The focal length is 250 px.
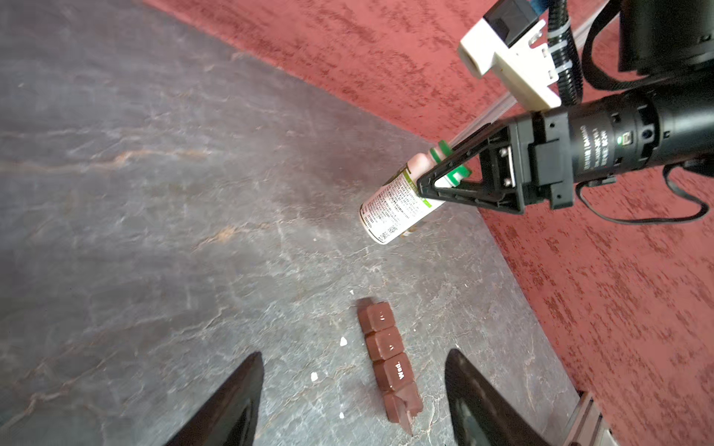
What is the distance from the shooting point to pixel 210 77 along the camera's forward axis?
36.3 cm

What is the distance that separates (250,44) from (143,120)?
0.284m

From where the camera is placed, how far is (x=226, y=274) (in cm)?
24.5

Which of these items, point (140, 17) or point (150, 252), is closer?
point (150, 252)

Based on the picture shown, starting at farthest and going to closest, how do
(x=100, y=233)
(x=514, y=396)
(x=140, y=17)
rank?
(x=514, y=396) > (x=140, y=17) > (x=100, y=233)

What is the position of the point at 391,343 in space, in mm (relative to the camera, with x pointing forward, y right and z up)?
(294, 43, -134)

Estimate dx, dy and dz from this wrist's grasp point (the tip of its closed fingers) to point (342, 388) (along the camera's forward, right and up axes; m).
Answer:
(0.164, -0.011, -0.110)

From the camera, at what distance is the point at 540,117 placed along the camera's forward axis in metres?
0.171

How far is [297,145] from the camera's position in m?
0.406

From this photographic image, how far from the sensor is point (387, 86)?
0.622 m

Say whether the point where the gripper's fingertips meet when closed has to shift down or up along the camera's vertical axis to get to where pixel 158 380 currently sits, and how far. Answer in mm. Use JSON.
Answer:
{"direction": "down", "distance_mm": 56}

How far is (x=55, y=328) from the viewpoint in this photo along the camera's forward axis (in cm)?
16.5

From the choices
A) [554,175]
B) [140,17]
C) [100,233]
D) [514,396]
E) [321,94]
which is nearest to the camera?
[554,175]

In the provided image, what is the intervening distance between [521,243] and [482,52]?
0.692 metres

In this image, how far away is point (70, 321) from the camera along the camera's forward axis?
0.559 feet

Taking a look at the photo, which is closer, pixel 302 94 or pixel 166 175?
pixel 166 175

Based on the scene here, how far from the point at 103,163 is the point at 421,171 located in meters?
0.288

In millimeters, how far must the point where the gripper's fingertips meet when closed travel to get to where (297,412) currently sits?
177

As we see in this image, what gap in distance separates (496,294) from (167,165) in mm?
636

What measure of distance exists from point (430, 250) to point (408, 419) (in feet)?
0.947

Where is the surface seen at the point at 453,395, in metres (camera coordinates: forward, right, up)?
(0.086, 0.034, -0.056)

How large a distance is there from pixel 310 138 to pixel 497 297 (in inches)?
20.23

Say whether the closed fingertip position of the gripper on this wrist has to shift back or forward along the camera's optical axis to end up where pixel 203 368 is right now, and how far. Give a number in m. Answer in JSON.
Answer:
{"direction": "forward", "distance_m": 0.106}

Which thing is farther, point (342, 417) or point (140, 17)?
point (140, 17)

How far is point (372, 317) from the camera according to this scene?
29.7cm

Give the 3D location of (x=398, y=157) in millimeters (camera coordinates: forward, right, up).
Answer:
(606, 105, 143)

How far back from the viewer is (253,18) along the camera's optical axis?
1.423 ft
